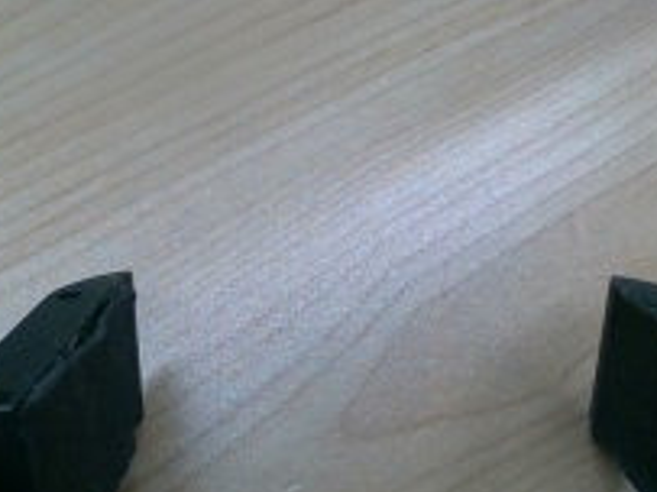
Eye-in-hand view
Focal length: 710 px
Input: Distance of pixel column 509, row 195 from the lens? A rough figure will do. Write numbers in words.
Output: thirteen centimetres
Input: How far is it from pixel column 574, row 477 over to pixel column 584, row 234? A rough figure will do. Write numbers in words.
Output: four centimetres
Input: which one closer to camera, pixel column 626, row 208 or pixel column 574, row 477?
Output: pixel column 574, row 477
